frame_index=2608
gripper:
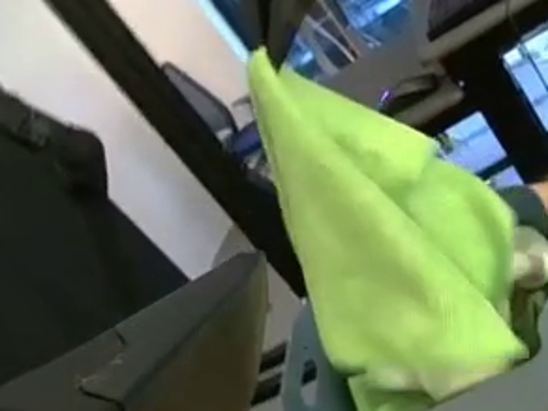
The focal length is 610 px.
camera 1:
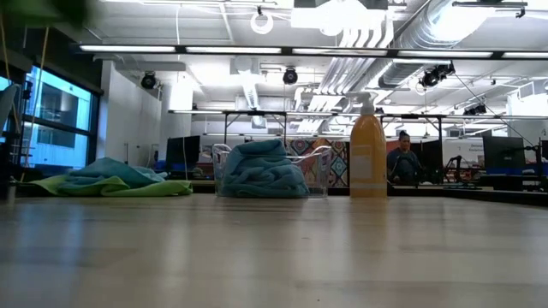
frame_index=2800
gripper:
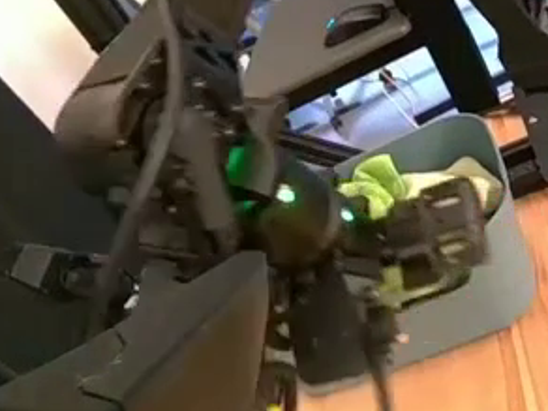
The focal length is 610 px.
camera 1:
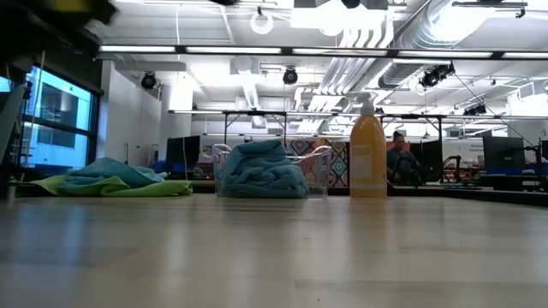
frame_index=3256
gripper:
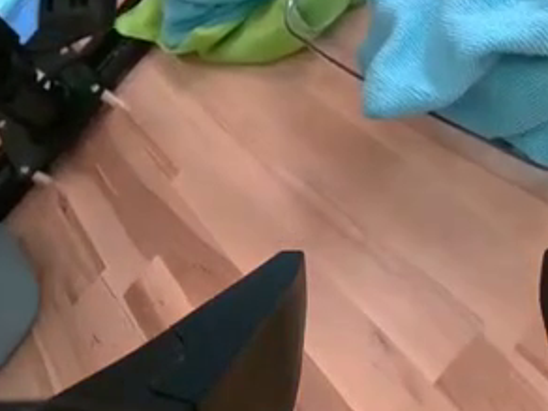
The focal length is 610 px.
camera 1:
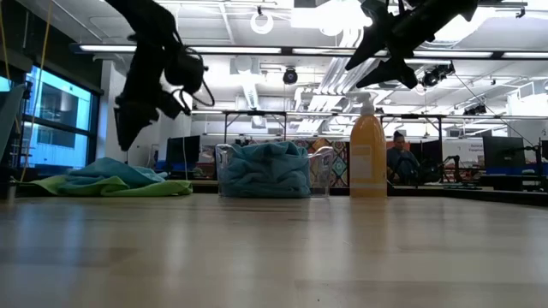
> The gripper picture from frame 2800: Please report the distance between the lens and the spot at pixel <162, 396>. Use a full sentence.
Along the camera's viewing axis, the spot at pixel <162, 396> is 0.07 m out.
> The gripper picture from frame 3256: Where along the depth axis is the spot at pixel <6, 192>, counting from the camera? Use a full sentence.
The depth of the spot at pixel <6, 192> is 0.67 m.
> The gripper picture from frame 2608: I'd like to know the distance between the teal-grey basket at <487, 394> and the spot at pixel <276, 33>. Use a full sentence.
As the crow flies, the teal-grey basket at <487, 394> to the spot at pixel <276, 33> is 0.31 m.
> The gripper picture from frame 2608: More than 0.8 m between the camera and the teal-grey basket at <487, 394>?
no
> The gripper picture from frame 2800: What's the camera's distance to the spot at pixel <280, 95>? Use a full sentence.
The distance between the lens and the spot at pixel <280, 95> is 1.06 m.
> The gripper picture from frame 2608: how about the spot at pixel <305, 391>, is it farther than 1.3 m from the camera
no
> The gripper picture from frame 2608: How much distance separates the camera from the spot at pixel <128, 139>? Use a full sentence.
The camera sees the spot at pixel <128, 139> at a depth of 3.22 m.
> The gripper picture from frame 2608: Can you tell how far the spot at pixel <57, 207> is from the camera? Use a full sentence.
In camera coordinates, the spot at pixel <57, 207> has a depth of 2.61 m.
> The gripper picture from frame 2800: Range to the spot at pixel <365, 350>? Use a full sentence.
Looking through the camera, the spot at pixel <365, 350> is about 0.33 m away.
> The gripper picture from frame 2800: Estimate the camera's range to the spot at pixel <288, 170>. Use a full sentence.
The range from the camera to the spot at pixel <288, 170> is 0.31 m.
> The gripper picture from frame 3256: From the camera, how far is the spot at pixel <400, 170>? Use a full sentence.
The depth of the spot at pixel <400, 170> is 0.40 m.
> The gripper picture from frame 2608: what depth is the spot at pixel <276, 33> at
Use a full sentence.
The camera sees the spot at pixel <276, 33> at a depth of 0.37 m.
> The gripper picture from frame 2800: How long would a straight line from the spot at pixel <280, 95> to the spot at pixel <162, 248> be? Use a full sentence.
Measured in 3D, the distance from the spot at pixel <280, 95> to the spot at pixel <162, 248> is 0.80 m.
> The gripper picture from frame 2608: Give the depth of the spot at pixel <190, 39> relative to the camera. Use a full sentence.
The distance from the camera to the spot at pixel <190, 39> is 3.59 m.
